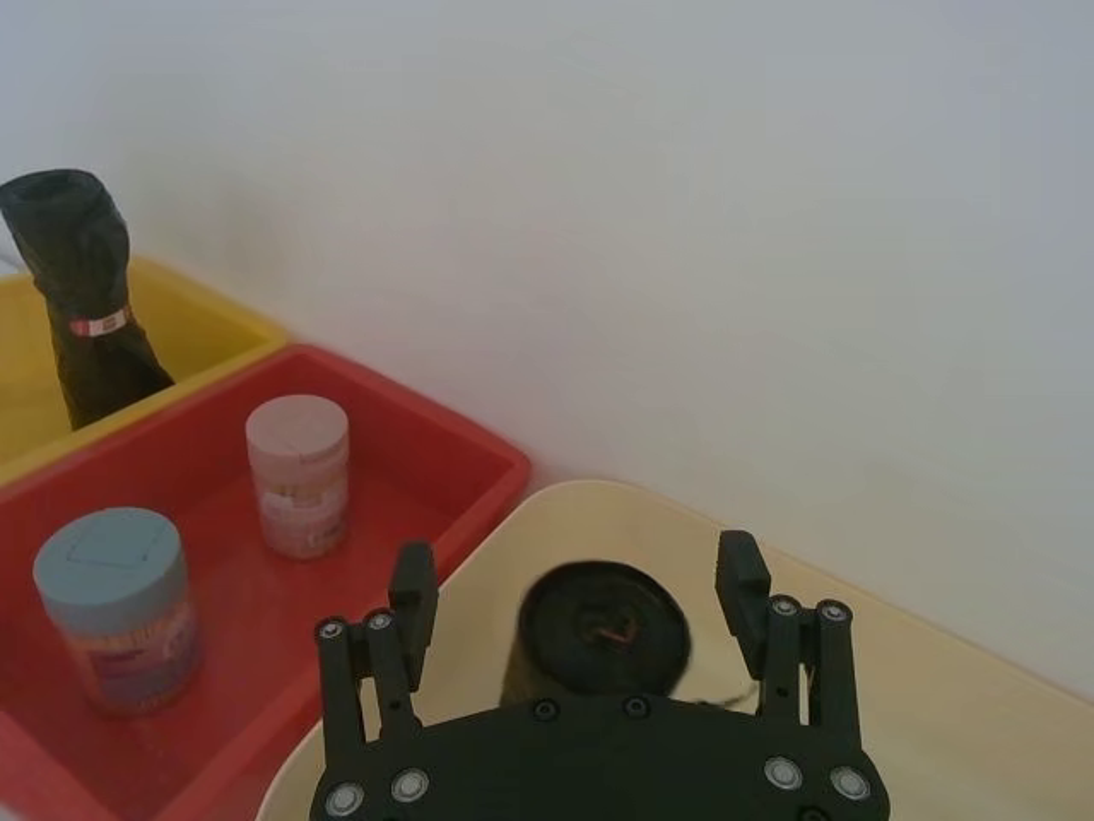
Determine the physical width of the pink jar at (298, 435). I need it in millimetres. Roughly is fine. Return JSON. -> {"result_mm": 45}
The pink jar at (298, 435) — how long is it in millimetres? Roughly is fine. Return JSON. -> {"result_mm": 88}
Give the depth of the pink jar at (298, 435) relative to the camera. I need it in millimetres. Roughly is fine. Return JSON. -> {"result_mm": 329}
